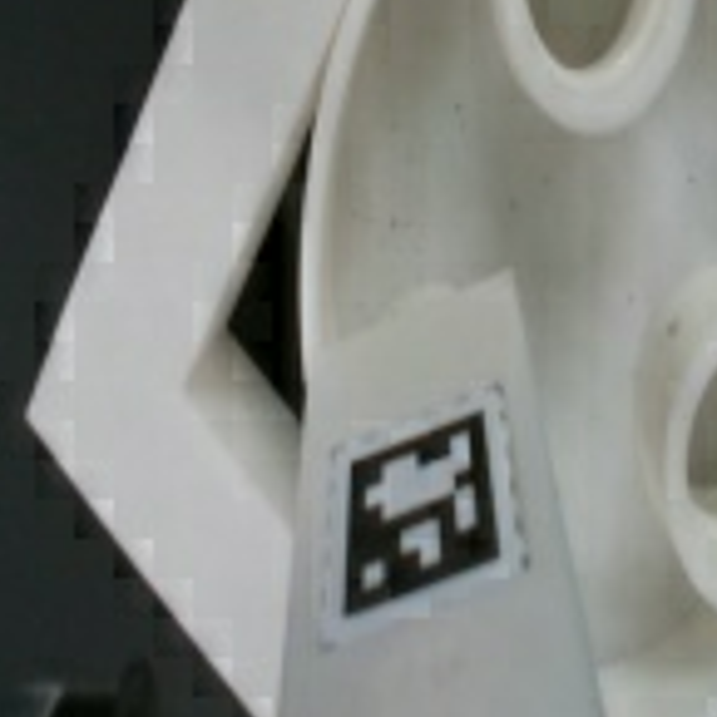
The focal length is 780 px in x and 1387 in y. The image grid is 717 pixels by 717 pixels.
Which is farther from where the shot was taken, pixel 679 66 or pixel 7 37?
pixel 7 37

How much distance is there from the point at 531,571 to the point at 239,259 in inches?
2.66

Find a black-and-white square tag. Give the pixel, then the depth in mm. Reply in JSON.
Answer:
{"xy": [422, 506], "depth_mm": 104}

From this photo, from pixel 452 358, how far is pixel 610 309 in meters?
0.046

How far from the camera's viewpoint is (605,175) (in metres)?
0.147

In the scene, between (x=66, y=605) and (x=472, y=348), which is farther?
(x=66, y=605)

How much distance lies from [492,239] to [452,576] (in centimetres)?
6.4

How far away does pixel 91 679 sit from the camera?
0.182m

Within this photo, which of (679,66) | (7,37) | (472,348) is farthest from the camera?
(7,37)

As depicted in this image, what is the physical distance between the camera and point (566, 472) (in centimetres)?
15.6

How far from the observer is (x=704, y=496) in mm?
154

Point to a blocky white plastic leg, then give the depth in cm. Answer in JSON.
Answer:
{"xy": [432, 704], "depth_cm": 8.5}

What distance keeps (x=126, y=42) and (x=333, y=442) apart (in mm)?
74

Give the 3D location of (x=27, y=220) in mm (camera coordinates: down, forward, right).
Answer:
(-16, 169, -68)

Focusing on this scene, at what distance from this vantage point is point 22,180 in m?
0.168

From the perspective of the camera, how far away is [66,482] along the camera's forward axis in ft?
0.578

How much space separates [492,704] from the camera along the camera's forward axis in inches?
3.23

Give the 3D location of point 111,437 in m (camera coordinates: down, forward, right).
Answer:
(0.008, 0.143, -0.043)

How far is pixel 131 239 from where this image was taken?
13.8 centimetres
